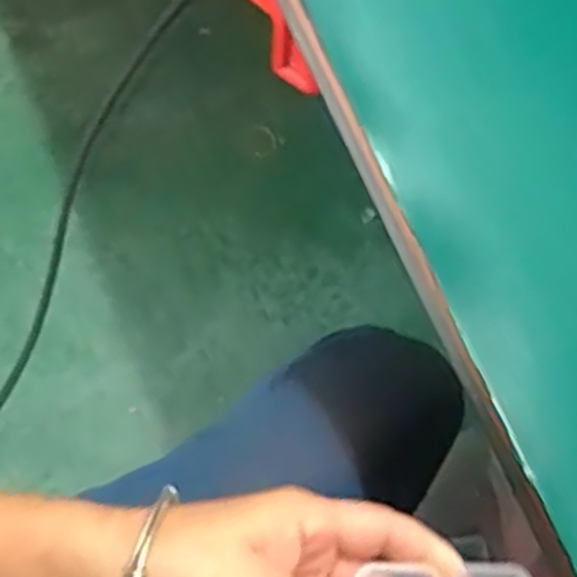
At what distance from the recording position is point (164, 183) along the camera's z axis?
119.5 centimetres

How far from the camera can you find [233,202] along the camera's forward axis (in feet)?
3.868

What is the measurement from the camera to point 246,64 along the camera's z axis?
120.5 cm

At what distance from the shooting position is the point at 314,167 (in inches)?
46.27

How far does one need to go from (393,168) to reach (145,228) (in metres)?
0.811

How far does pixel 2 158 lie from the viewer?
3.828 feet

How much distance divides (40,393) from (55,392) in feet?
0.059

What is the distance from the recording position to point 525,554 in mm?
679

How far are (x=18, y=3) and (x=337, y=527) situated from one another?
1.099 meters

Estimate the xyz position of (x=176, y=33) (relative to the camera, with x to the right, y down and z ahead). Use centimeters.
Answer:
(-15.8, -36.1, 124.0)

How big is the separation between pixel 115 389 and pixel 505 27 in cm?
77.0

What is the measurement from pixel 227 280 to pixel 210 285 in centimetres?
2.3

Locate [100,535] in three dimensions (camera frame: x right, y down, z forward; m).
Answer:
(-0.071, 0.094, 0.326)

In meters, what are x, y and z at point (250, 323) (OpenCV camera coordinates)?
(-0.049, 0.047, 1.122)

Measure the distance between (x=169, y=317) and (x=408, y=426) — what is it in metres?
0.575

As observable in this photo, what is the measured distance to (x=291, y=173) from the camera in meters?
1.180

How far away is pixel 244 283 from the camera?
44.95 inches

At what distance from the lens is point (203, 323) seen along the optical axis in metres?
1.126
